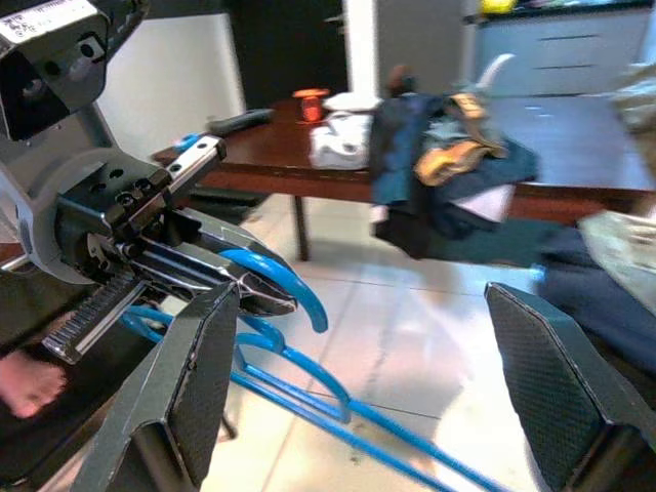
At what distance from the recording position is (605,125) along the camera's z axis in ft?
2.862

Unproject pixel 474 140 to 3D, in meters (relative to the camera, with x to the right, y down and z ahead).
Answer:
(0.244, -0.167, 0.712)

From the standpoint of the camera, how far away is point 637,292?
412mm

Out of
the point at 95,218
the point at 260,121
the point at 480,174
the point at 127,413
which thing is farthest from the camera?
the point at 260,121

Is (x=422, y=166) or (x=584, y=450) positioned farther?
(x=422, y=166)

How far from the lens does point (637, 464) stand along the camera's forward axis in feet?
0.222

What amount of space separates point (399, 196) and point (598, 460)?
64.5 centimetres

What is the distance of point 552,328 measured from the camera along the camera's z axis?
0.276ft

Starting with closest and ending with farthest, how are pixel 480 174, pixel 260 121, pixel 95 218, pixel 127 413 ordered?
pixel 127 413
pixel 95 218
pixel 480 174
pixel 260 121

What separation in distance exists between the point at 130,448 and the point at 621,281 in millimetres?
494

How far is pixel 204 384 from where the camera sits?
81 mm

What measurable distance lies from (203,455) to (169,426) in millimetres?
16

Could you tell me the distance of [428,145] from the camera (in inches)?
29.19

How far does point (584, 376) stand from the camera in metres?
0.074

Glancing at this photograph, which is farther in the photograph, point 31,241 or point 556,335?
point 31,241

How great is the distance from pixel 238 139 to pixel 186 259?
869 millimetres

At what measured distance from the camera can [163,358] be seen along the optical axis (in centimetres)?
7.7

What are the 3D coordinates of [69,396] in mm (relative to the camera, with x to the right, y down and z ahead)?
(-541, 326, 838)

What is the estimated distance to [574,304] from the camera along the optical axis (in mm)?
441

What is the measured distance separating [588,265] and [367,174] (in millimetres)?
417

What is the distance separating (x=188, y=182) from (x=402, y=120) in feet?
2.145

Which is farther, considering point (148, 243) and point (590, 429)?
point (148, 243)

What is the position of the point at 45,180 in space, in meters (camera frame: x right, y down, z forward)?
(-0.115, -0.023, 0.164)
